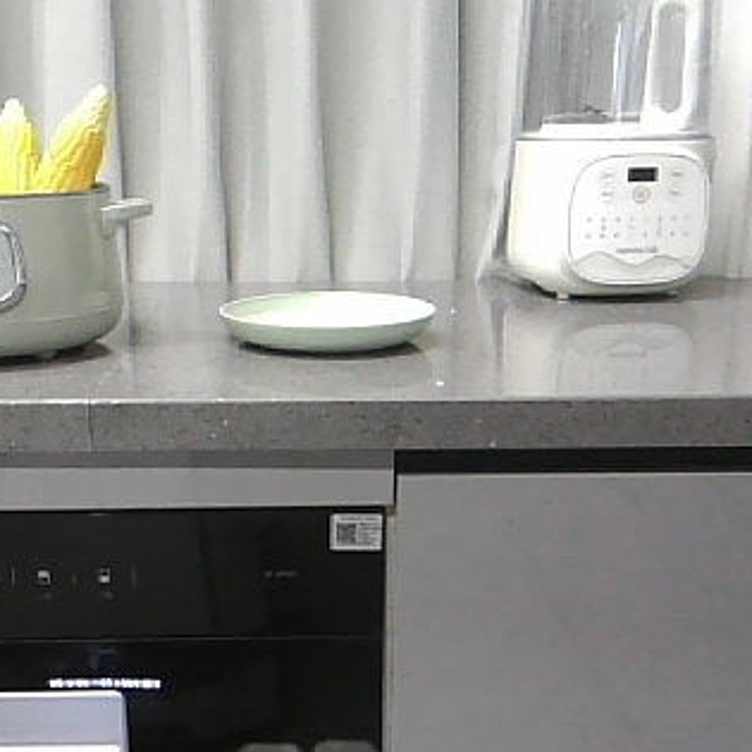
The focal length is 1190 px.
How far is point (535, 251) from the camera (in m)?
1.311
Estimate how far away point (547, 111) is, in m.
1.405
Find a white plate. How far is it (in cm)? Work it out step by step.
Pixel: (366, 333)
Edge pixels: (225, 322), (428, 322)
Size in the image = 428 − 225 = 203 px
Real size ≈ 17.7 cm
Distance = focal length × real size ÷ size in the image = 1190 × 17.7 ÷ 203 = 103.8 cm
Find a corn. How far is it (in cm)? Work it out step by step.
Pixel: (68, 168)
Edge pixels: (59, 189), (104, 86)
Size in the image = √((104 − 59)² + (189 − 86)²) = 112 px
Real size ≈ 9.3 cm
Distance = focal length × real size ÷ size in the image = 1190 × 9.3 ÷ 112 = 98.8 cm
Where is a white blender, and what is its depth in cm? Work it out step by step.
Pixel: (609, 177)
Edge pixels: (516, 149), (712, 149)
Size in the image = 712 − 516 = 196 px
Real size ≈ 20.4 cm
Distance = focal length × real size ÷ size in the image = 1190 × 20.4 ÷ 196 = 123.9 cm
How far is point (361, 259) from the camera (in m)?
1.483
